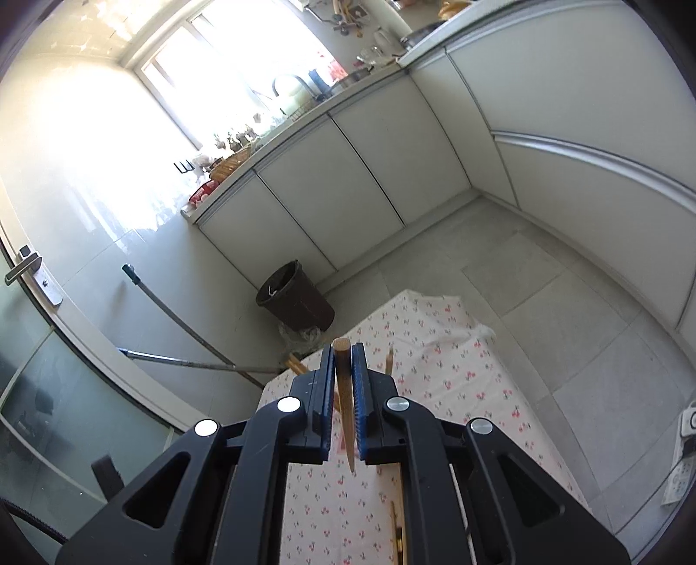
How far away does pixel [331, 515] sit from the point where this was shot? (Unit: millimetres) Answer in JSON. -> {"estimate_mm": 325}
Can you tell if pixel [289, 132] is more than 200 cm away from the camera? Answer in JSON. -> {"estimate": false}
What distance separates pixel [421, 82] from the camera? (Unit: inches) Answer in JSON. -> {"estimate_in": 32.4}
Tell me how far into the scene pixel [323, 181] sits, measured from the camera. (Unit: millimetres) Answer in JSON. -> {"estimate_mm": 1101}
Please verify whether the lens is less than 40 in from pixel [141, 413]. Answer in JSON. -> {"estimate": true}
